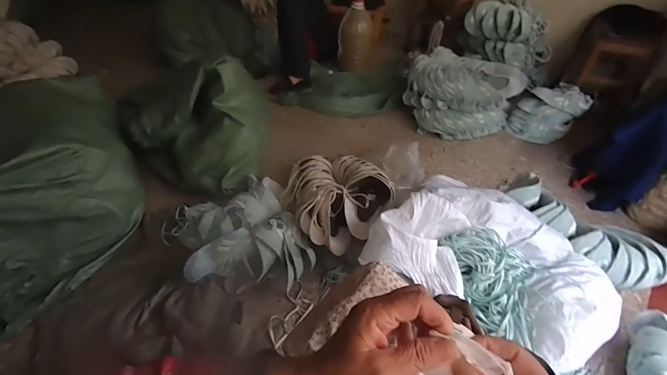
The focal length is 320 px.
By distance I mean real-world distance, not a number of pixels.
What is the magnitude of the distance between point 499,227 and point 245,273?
29.02 inches

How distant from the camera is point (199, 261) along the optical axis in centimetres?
92.2

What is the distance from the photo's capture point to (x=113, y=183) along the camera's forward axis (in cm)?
102.5

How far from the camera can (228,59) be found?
1.179 meters

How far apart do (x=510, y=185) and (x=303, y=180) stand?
84.2cm

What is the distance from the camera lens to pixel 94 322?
38.21 inches

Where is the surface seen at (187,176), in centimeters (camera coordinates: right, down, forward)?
(-53.6, -4.2, 117.7)

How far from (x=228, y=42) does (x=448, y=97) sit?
4.490 feet

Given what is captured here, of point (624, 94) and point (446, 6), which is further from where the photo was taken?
point (446, 6)

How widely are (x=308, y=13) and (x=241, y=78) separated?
859mm

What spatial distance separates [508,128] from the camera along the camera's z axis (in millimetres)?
1575

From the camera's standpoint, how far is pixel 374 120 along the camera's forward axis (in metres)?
1.582

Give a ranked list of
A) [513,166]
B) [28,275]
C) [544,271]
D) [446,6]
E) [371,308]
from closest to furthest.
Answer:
[371,308]
[544,271]
[28,275]
[513,166]
[446,6]

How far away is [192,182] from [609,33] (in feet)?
6.660

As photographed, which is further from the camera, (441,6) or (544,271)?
(441,6)

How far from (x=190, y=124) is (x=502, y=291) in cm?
115.2

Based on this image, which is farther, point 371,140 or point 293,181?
point 371,140

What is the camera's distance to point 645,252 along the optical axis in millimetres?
946

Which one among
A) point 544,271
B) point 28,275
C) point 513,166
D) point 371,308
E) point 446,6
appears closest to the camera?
point 371,308

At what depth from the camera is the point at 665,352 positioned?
0.754 m

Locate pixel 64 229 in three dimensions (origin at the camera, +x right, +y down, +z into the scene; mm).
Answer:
(-825, 129, 981)

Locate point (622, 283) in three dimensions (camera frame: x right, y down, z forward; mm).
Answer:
(852, 284, 943)

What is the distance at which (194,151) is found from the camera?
1.189 metres
